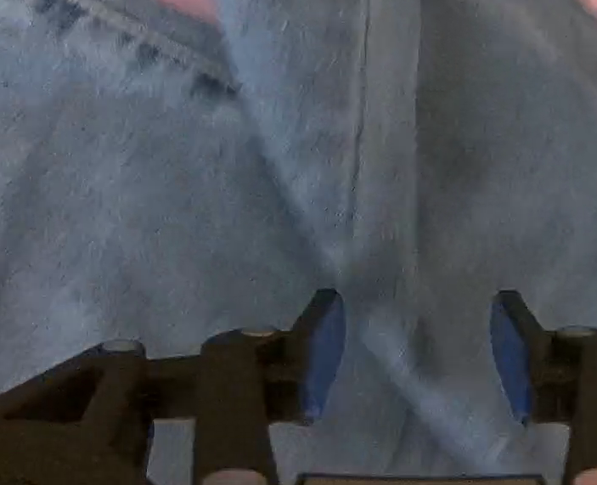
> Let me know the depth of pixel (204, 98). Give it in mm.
Roughly 193 mm from the viewpoint.
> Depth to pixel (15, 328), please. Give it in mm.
Depth: 174 mm.
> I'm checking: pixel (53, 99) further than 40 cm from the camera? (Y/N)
N
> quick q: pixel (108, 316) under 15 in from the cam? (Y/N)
Y
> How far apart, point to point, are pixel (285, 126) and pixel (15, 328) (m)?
Best guess: 0.102 m.
